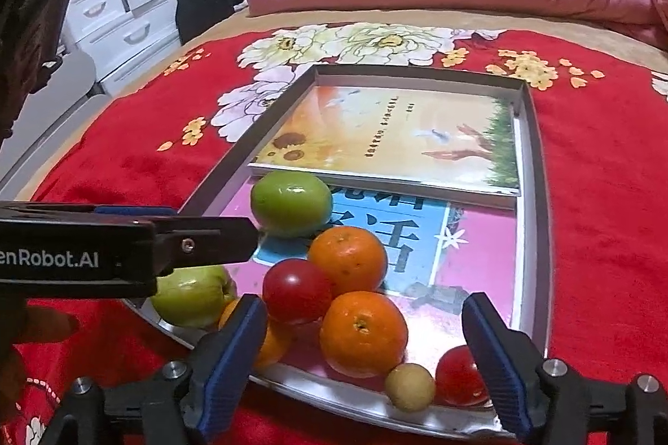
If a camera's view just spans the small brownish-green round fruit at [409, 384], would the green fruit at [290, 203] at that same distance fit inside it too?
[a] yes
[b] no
[b] no

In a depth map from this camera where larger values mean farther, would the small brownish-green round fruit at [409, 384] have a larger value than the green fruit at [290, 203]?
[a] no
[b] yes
[a] no

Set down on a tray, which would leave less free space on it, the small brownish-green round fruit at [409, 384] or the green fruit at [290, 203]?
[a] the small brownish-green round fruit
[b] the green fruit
[b] the green fruit

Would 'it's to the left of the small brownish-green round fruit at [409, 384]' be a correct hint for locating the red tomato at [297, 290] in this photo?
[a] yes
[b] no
[a] yes

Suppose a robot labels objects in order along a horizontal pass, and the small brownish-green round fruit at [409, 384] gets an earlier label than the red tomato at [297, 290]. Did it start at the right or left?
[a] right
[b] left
[a] right

